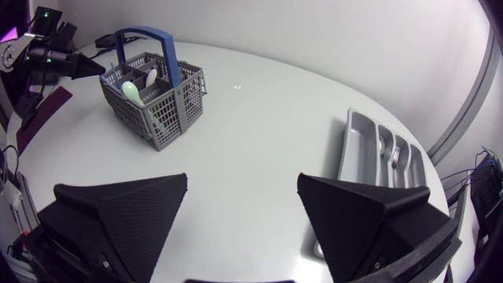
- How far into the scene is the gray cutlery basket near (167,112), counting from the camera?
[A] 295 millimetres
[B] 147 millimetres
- A
